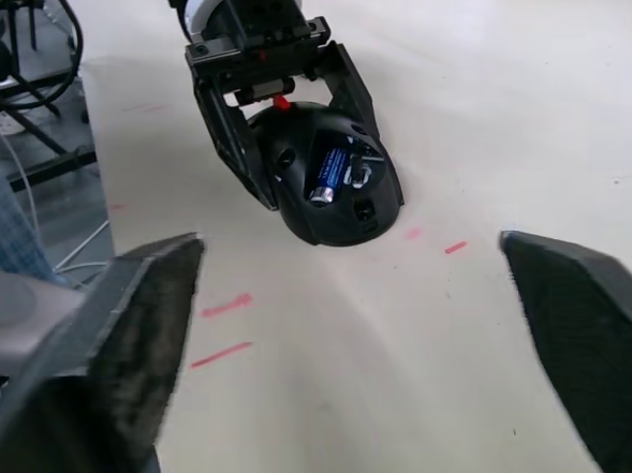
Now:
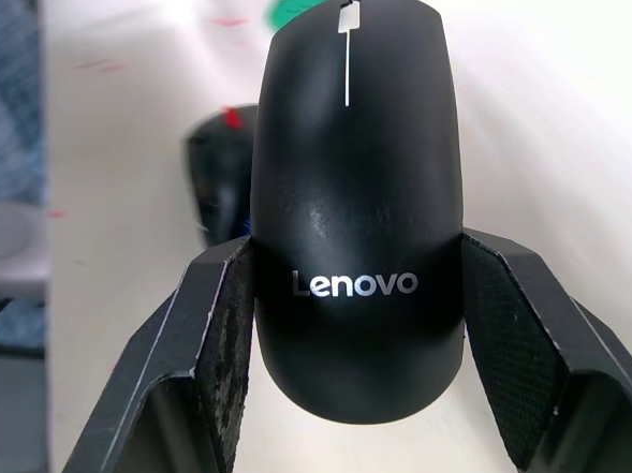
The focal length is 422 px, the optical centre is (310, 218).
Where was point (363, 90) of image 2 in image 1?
moved
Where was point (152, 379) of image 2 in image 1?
on the gripper
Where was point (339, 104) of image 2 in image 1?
moved
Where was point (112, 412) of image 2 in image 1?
on the gripper
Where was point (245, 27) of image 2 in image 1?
hidden
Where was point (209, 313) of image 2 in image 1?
on the gripper
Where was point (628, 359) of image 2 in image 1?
on the gripper
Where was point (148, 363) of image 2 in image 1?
on the gripper
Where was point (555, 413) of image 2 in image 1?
on the gripper
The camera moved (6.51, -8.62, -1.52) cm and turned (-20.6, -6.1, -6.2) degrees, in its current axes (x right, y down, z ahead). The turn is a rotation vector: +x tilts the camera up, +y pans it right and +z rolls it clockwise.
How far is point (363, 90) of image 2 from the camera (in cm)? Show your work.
Match in image 1: it moved, so can't triangulate
Depth ≈ 9.1 cm
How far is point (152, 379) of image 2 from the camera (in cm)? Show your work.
Match in image 1: it moves with the camera, so can't triangulate
Depth ≈ 5.6 cm
